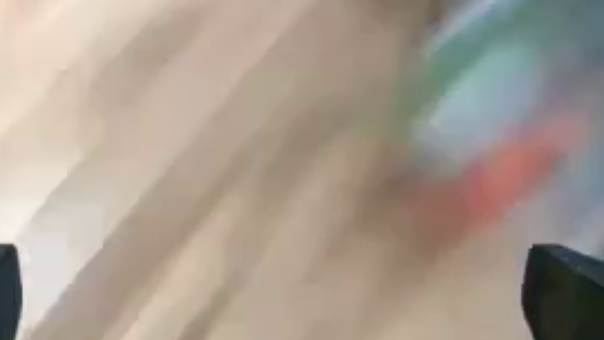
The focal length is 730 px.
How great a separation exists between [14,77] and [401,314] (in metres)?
0.377

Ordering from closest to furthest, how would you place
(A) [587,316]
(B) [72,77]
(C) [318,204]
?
(A) [587,316] < (B) [72,77] < (C) [318,204]

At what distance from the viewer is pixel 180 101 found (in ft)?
1.780

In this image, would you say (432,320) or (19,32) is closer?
(19,32)

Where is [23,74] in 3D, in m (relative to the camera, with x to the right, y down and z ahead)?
(-0.182, -0.062, 0.454)

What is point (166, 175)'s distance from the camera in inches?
20.07

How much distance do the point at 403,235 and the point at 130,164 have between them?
11.39 inches

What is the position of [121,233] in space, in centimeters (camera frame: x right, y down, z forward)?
(-11.9, 4.2, 46.7)

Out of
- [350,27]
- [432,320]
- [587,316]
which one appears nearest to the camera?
[587,316]

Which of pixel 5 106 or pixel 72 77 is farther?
pixel 72 77

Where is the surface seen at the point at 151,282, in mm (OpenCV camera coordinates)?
(-100, 74, 470)

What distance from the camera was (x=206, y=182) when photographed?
1.750ft

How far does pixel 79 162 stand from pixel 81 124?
0.091 ft

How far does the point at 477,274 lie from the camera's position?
2.438ft

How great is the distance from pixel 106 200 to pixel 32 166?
5.5 cm

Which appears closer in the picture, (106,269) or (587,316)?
(587,316)

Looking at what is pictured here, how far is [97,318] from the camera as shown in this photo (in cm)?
43.3

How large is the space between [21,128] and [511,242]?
1.706ft

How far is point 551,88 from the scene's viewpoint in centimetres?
76.2

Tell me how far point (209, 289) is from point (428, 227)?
0.281m

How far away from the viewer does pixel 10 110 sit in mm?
439

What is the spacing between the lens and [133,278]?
46.2 cm

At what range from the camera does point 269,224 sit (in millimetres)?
564
